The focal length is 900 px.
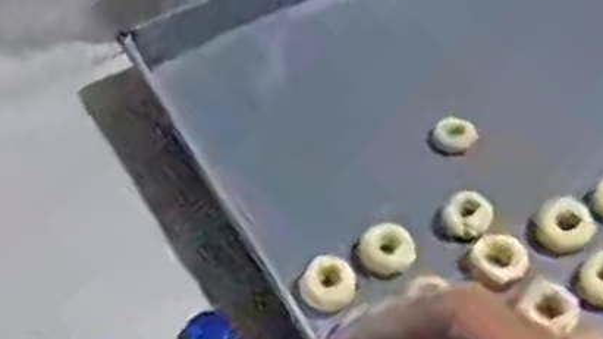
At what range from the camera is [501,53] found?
71.7 cm

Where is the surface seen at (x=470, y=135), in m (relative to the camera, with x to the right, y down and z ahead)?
(0.136, -0.027, 0.717)

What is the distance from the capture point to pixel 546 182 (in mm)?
715

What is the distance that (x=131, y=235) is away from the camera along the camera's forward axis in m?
0.83

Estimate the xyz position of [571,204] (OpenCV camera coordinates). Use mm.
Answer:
(199, 26, 650)

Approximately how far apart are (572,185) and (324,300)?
0.757 ft

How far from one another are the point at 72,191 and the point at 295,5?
0.27 m

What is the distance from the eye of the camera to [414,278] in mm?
634

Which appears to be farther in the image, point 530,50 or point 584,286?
point 530,50

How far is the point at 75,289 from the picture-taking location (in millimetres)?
809

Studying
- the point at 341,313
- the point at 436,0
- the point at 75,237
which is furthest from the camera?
the point at 75,237

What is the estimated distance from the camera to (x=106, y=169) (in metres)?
0.83

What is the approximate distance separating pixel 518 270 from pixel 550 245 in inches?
1.97

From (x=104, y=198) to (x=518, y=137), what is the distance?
1.233 ft

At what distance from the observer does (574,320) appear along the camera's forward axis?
0.59 metres

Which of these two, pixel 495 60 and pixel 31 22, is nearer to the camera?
pixel 495 60

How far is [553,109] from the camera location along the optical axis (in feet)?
2.36

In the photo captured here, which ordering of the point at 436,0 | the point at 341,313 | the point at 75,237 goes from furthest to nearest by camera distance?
the point at 75,237
the point at 436,0
the point at 341,313

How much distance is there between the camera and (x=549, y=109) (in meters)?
0.72

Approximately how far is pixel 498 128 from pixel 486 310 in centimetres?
31.5

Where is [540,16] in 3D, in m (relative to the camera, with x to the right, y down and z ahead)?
(0.195, -0.124, 0.723)

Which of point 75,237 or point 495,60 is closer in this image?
point 495,60

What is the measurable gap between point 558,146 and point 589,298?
0.14m
